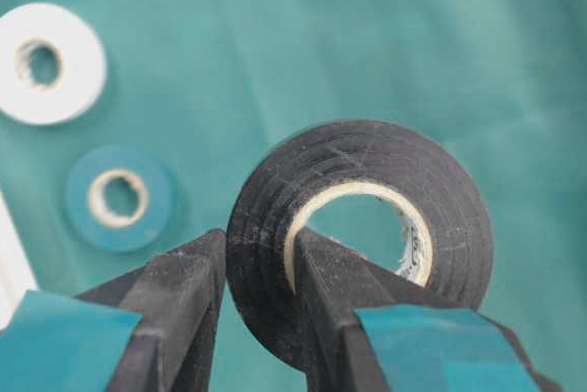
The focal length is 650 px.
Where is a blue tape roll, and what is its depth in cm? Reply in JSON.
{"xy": [130, 158], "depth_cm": 43.6}
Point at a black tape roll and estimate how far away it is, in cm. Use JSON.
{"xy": [348, 155], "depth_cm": 15.1}
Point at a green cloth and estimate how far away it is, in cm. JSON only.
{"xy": [223, 66], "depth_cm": 44.3}
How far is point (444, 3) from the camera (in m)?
0.430
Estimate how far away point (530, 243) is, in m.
0.443
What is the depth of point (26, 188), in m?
0.460
